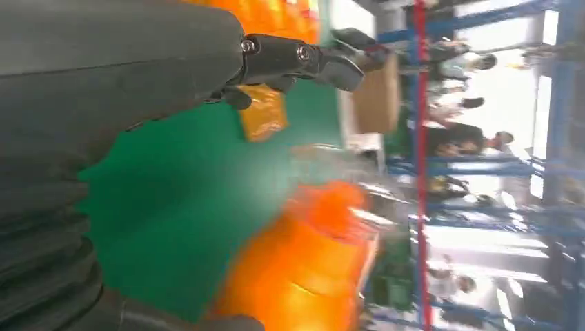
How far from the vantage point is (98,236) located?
0.856ft

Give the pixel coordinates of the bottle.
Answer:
(310,262)
